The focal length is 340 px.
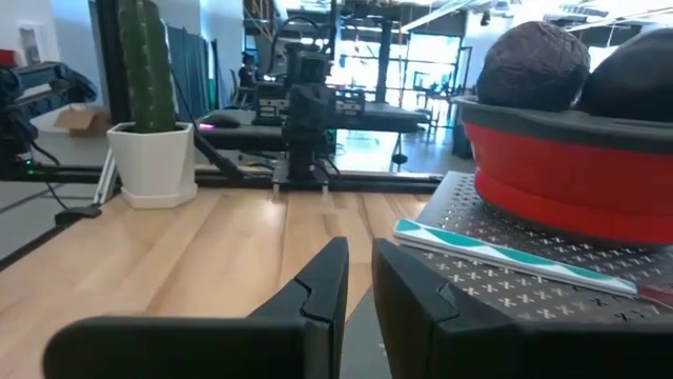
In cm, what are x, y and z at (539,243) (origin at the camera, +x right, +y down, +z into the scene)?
(13.5, 3.4, 22.2)

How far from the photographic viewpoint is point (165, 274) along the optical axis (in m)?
0.424

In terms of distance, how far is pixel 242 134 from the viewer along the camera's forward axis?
3.459 feet

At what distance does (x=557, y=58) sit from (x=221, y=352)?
225 millimetres

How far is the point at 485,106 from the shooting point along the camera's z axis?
21.4 centimetres

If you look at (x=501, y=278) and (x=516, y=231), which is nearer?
(x=501, y=278)

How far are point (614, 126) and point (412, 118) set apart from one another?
0.992 metres

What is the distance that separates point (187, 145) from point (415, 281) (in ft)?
2.035

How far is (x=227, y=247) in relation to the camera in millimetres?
497

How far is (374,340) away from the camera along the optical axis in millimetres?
132

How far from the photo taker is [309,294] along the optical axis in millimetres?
68

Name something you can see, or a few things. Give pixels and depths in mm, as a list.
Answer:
- thin silver-and-teal knife (505,256): 181 mm

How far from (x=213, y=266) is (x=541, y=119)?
400 millimetres

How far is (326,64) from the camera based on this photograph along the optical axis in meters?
0.573

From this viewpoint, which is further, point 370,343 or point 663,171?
point 663,171

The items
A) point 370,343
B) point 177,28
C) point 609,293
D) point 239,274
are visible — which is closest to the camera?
point 370,343

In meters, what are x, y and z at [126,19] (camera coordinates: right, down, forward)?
(-0.330, -0.275, 0.540)

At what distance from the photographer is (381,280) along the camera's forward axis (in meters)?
0.091
